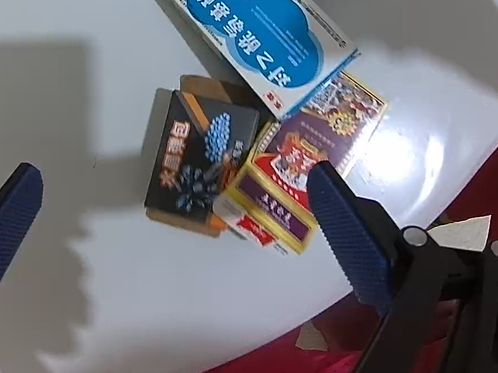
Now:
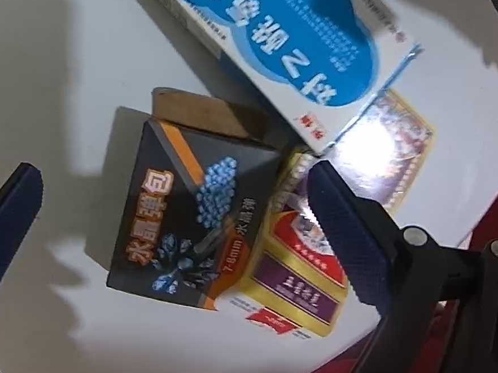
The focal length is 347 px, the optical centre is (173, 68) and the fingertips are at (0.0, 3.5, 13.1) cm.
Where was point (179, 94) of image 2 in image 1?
[196, 78]
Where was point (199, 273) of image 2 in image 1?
[207, 195]
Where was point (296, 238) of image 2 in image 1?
[274, 172]
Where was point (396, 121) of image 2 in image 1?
[350, 94]
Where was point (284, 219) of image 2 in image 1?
[265, 158]
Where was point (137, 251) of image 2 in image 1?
[166, 177]
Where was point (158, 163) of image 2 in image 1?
[180, 117]
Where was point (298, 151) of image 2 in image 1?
[274, 115]
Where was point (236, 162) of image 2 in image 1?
[230, 116]
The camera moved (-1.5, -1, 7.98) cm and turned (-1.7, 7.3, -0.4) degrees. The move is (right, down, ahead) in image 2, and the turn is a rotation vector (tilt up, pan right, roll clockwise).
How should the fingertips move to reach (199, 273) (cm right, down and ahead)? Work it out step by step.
Match in image 1: (207, 195)
Lens distortion: too large to triangulate
Depth ≈ 11.4 cm
Right of the camera ≈ 1.0 cm
Down from the camera ≈ 7.7 cm
From the fingertips = (right, down, depth) - fingertips = (1.0, 7.7, 11.4) - (0.0, 3.5, 13.1) = (1.0, 4.2, -1.7) cm
Between the fingers? no
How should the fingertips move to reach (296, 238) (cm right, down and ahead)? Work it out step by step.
Match in image 1: (274, 172)
Lens distortion: too large to triangulate
Depth ≈ 11.4 cm
Right of the camera ≈ 4.6 cm
Down from the camera ≈ 6.4 cm
From the fingertips = (right, down, depth) - fingertips = (4.6, 6.4, 11.4) - (0.0, 3.5, 13.1) = (4.6, 2.9, -1.7) cm
Between the fingers? no
